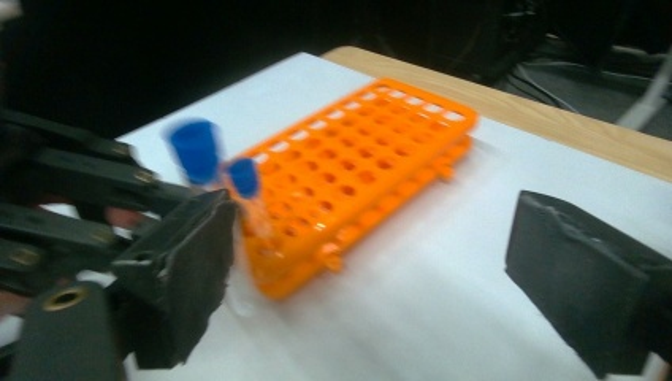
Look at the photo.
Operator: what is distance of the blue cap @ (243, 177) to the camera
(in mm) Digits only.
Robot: 180
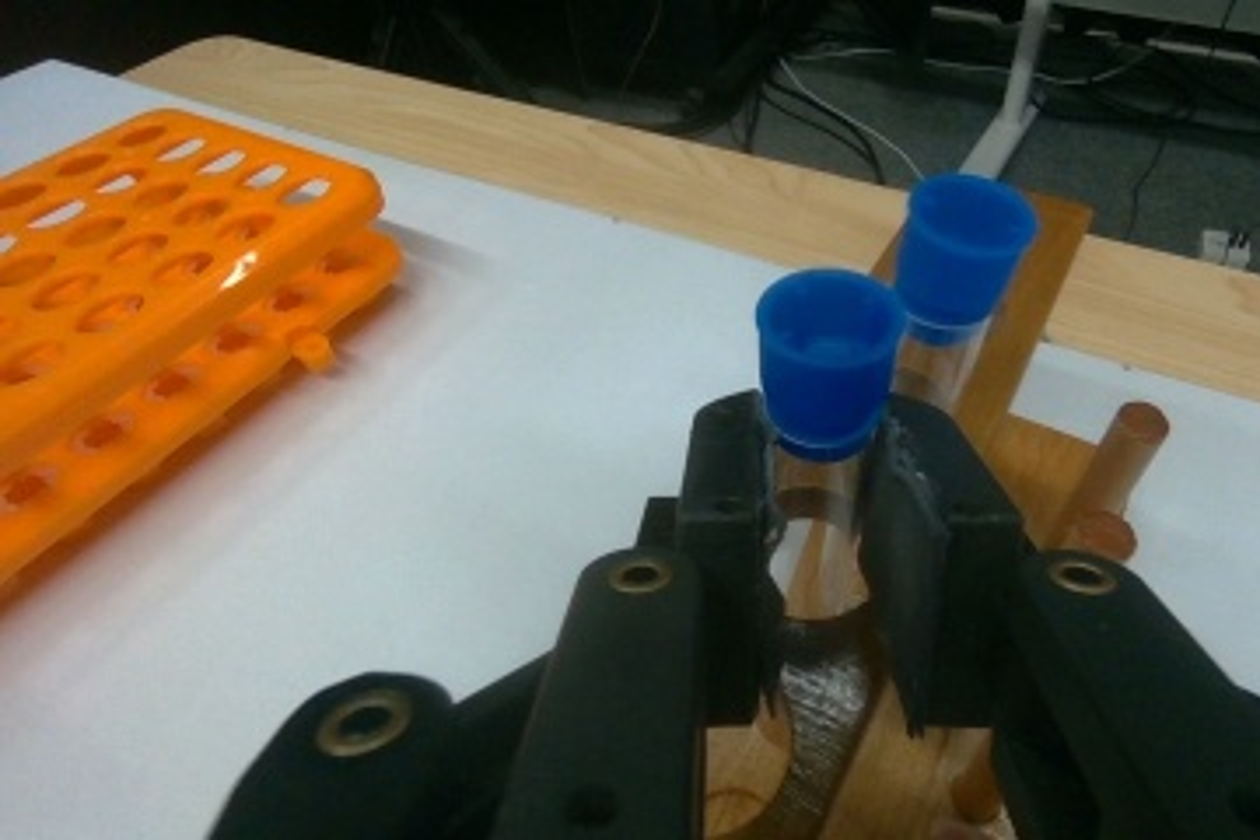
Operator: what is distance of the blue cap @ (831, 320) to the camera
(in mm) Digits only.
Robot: 81
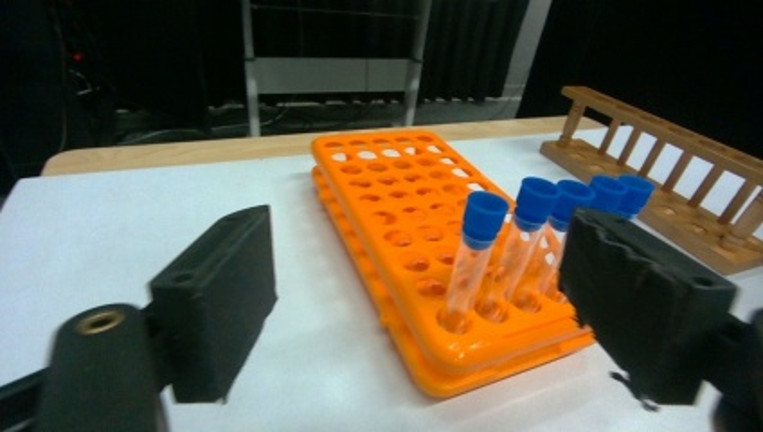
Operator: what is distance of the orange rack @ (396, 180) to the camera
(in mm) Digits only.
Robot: 305
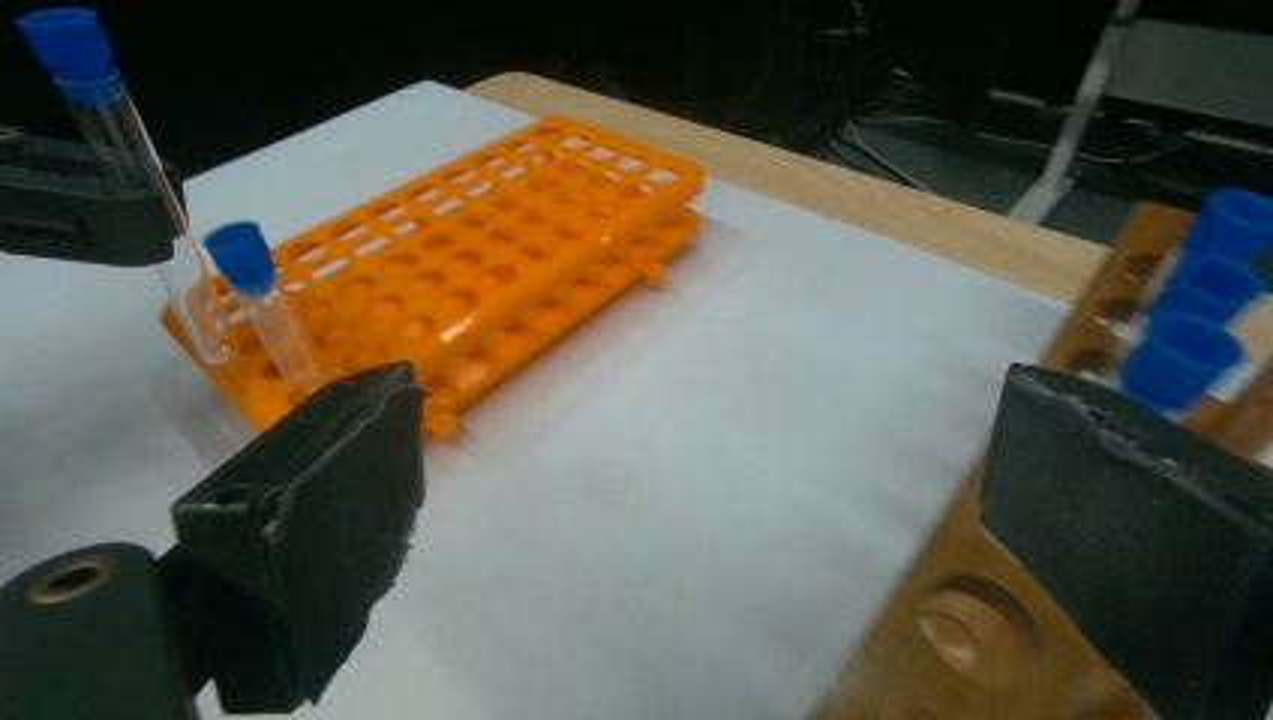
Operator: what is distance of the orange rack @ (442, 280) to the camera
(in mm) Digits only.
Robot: 291
